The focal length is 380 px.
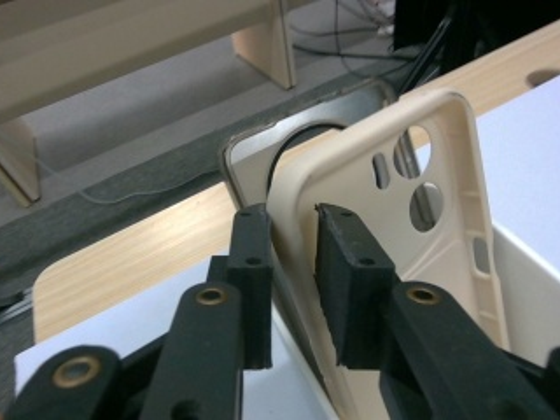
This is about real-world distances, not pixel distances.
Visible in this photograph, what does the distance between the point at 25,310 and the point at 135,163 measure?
0.70 metres

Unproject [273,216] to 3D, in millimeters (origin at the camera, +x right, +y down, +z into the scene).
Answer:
(-2, 2, 104)

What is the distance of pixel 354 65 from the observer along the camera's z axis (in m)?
1.82

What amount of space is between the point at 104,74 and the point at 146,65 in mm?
157

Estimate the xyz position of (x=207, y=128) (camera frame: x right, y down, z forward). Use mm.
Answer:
(-322, -359, 1667)

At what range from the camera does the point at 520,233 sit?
0.878 ft

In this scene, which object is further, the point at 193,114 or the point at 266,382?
the point at 193,114

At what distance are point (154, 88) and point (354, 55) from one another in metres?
1.05

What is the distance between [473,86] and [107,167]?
1502mm

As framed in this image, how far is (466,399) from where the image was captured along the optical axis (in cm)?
4.9

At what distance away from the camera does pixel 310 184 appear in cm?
11.1

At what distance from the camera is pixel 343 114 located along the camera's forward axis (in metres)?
0.16

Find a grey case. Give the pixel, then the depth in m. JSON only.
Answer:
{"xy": [242, 158], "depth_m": 0.143}

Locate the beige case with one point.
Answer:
(419, 230)

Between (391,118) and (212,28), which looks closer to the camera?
(391,118)

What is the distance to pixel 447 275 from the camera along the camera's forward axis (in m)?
0.16

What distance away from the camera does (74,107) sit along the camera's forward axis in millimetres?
2014

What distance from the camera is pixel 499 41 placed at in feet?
4.27

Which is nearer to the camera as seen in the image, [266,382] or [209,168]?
[266,382]
